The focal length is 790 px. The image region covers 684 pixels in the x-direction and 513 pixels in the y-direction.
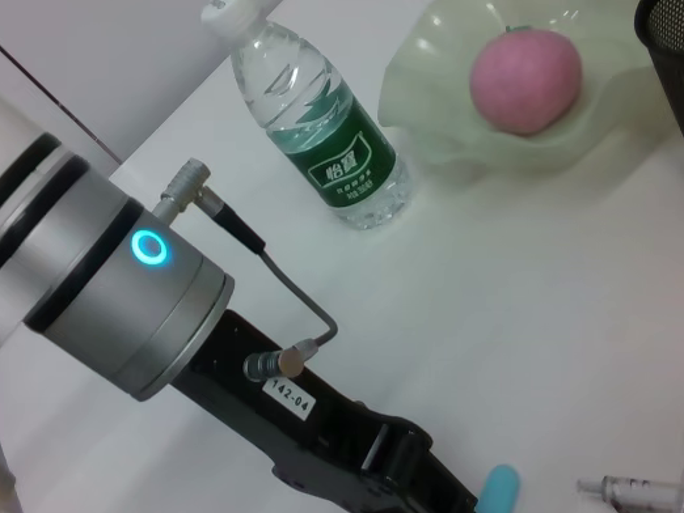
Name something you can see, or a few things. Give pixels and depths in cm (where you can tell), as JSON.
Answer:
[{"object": "peach", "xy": [527, 80], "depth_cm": 47.2}, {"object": "cable", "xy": [283, 279]}, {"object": "plate", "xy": [423, 98], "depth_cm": 54.3}, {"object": "bottle", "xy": [312, 124], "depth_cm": 48.5}]

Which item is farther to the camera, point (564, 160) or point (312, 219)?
point (312, 219)

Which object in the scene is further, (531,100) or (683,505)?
(531,100)

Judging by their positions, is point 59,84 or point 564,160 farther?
point 59,84

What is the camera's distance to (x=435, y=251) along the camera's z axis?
0.494 m

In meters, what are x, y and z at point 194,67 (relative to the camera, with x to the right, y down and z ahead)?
(-0.173, -0.223, 0.937)

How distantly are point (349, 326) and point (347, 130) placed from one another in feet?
0.401

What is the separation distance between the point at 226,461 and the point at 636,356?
0.245 metres

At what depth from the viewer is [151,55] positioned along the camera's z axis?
2.983 ft

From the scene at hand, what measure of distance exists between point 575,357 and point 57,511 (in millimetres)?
366

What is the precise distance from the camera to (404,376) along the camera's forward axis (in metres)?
0.441

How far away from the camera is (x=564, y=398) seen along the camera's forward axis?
0.375 meters

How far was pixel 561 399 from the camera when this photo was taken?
1.230ft

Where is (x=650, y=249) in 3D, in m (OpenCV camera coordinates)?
(0.154, -0.004, 0.403)

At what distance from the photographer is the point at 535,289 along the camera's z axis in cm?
42.8

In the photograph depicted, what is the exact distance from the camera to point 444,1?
0.576 m

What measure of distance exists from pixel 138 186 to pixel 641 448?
0.609 m

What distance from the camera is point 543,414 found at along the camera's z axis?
1.233 ft
